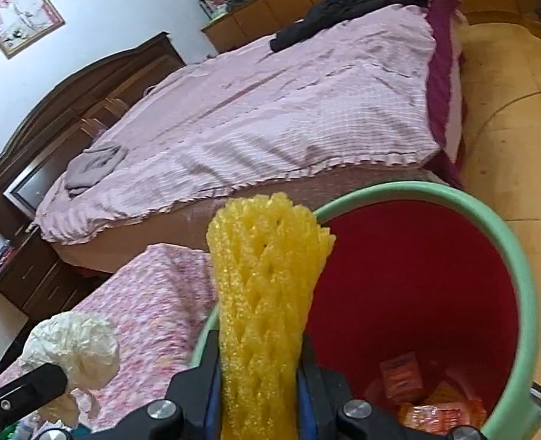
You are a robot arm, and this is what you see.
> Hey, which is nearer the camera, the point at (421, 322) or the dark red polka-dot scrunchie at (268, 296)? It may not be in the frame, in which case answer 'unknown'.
unknown
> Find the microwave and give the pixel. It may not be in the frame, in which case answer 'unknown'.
unknown
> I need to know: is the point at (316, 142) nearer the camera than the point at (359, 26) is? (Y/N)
Y
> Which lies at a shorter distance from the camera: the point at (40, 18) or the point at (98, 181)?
the point at (98, 181)
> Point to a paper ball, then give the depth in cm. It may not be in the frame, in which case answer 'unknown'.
(74, 350), 16.3 centimeters
